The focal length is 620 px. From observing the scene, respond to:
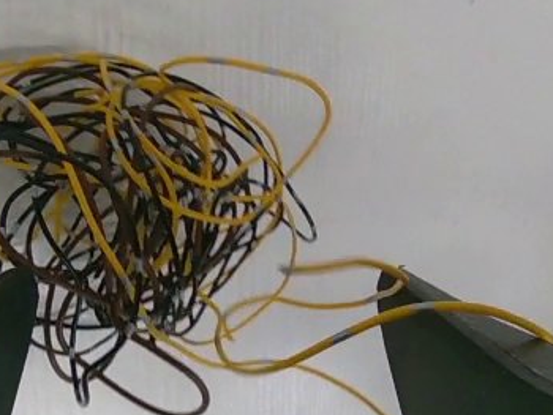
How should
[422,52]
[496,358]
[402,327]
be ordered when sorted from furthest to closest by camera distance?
[422,52], [402,327], [496,358]

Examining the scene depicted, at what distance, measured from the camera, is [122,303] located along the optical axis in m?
0.187

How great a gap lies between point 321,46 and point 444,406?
0.167 meters

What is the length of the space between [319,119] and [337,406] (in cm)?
14.3

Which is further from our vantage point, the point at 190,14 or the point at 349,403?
the point at 349,403

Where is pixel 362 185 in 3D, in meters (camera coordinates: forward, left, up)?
(0.279, -0.037, 0.010)

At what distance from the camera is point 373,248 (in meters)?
0.294

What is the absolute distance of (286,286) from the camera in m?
0.265

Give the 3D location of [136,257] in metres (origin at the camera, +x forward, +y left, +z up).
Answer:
(0.184, 0.042, -0.015)

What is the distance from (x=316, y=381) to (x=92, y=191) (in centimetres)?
15.6

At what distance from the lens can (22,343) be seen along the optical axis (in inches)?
5.28

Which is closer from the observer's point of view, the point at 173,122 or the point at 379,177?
the point at 173,122

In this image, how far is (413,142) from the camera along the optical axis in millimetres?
294

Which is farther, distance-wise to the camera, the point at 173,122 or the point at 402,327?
the point at 173,122

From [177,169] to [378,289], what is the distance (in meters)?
0.147

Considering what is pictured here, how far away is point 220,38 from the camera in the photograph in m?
0.217

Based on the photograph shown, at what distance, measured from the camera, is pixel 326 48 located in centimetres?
24.8

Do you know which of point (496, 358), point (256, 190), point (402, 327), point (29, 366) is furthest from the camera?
point (256, 190)

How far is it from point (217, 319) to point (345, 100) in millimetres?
104

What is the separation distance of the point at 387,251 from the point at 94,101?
0.548 feet

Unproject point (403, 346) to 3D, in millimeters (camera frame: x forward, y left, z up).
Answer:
(134, -27, -29)

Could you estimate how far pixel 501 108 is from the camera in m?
0.331

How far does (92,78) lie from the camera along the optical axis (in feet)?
0.598
